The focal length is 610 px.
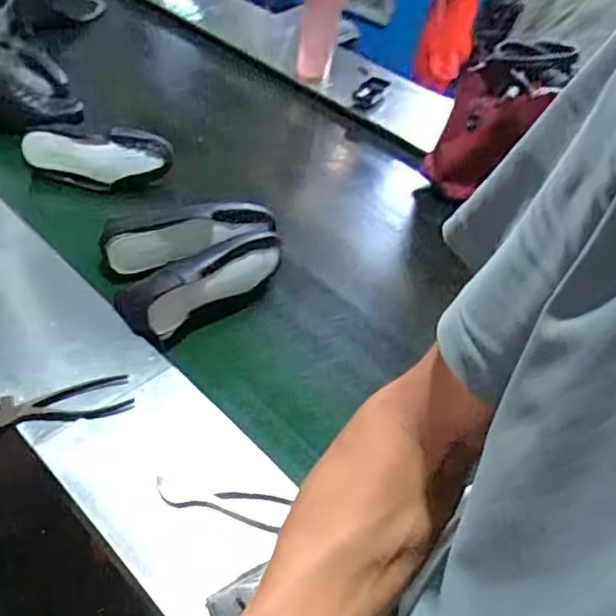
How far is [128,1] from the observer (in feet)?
5.767

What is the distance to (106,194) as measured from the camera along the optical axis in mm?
1197

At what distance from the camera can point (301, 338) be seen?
0.960 meters

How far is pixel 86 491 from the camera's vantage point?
27.55 inches

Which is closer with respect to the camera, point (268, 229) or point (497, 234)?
point (497, 234)

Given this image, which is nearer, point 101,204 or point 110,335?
point 110,335

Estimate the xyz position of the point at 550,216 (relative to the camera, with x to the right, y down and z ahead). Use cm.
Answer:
(10.3, -3.6, 29.9)

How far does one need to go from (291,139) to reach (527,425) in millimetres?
1284

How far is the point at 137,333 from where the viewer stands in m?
0.866

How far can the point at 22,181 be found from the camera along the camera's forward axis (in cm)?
115.8

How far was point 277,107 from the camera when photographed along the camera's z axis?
4.772ft

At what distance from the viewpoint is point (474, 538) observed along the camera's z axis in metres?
0.311

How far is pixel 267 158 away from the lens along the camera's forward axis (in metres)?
1.495

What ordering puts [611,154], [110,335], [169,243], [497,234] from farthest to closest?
[169,243], [110,335], [497,234], [611,154]

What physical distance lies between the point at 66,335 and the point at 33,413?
0.145 meters

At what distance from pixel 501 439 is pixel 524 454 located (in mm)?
17

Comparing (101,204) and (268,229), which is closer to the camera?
(268,229)

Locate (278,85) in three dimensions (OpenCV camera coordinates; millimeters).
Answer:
(-81, -471, 1454)

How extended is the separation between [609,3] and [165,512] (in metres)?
1.633

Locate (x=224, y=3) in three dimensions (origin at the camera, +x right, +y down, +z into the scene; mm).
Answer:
(-257, -827, 1878)

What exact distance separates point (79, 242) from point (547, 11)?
1365 mm

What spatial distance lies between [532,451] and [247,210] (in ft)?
2.648

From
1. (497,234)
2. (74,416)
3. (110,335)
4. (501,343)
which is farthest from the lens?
(110,335)
